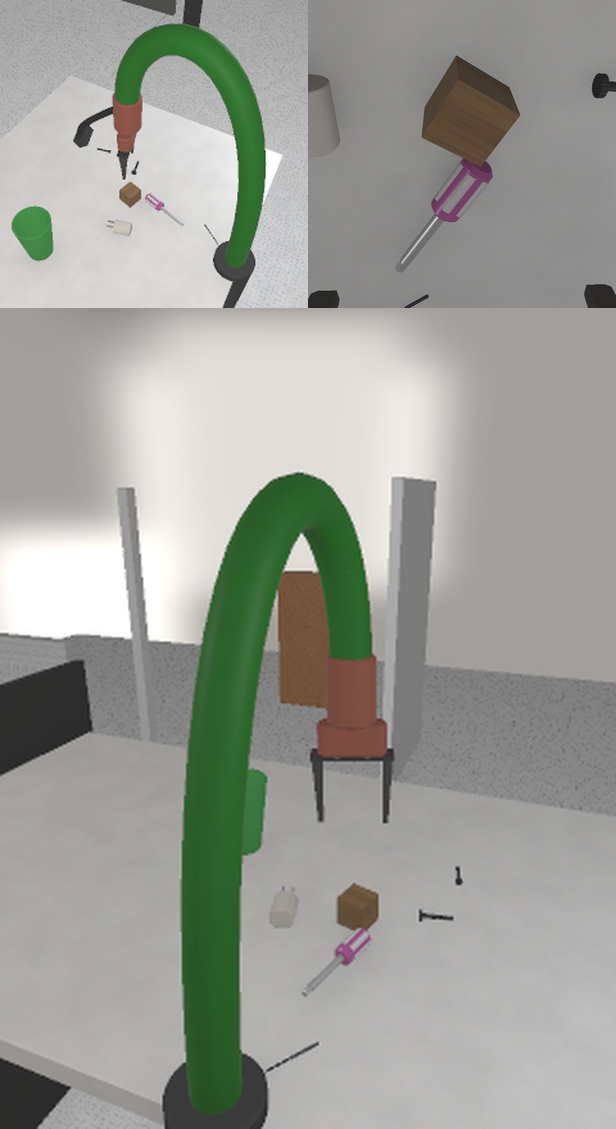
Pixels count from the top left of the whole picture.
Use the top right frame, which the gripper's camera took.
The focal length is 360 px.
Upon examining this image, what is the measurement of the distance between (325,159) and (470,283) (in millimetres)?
165

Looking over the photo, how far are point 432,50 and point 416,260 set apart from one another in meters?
0.17

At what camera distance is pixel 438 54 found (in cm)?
20.3

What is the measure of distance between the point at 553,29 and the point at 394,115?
10.6cm

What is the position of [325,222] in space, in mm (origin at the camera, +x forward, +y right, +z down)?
(268, -101, 51)

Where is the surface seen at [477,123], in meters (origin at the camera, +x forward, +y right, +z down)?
(0.186, 0.008, -0.016)

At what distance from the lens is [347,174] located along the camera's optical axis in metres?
0.25

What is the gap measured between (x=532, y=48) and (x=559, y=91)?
0.108 feet

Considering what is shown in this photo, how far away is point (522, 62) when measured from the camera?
0.21m

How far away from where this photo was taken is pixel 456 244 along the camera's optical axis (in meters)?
0.29

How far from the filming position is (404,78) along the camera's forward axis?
21.0 centimetres

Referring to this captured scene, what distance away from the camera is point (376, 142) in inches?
9.16

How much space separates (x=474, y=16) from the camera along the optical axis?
0.633 ft

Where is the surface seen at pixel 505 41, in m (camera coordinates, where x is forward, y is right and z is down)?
(0.201, 0.024, -0.063)

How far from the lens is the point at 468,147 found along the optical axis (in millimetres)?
194

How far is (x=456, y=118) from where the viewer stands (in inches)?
7.23
